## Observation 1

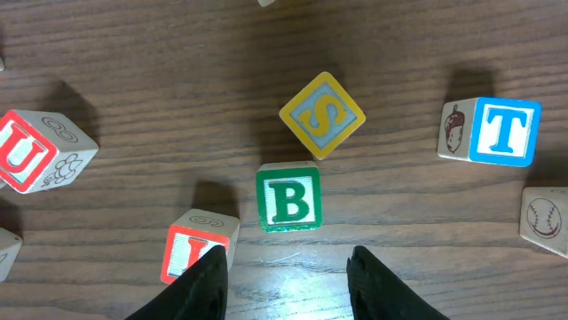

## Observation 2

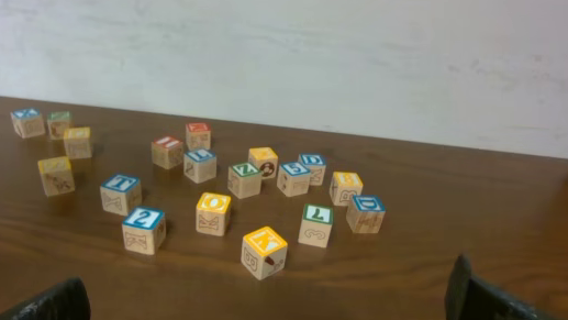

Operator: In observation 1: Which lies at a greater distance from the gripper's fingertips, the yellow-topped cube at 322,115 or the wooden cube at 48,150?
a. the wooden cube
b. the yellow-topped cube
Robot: a. the wooden cube
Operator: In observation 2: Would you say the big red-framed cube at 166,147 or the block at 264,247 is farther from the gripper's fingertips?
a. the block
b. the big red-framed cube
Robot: b. the big red-framed cube
